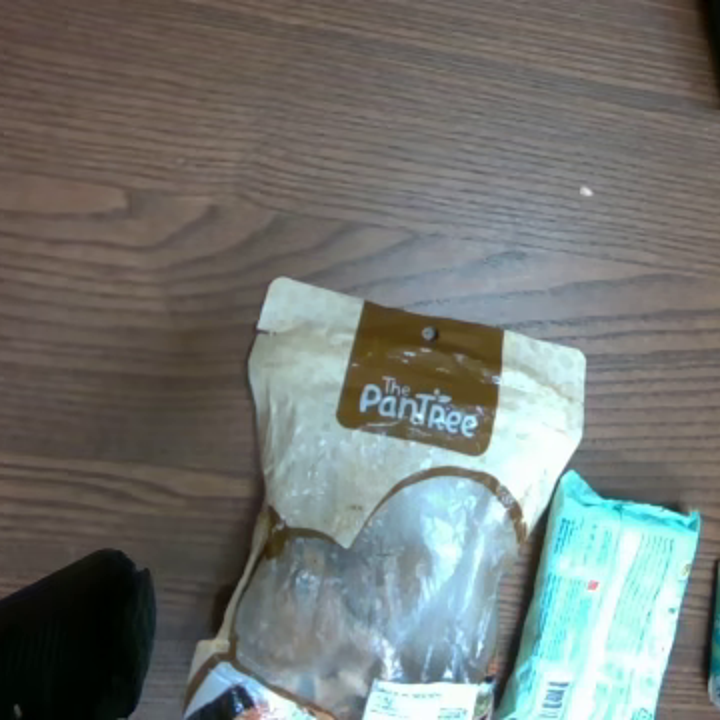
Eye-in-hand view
- Suppose the teal packet at <619, 553> gets carried past the PanTree snack pouch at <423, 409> to its far side. Would it go right or left across the image?
- Left.
- If I drag the teal packet at <619, 553> straight toward the PanTree snack pouch, which way does it move in the image, left or right?
- Left.
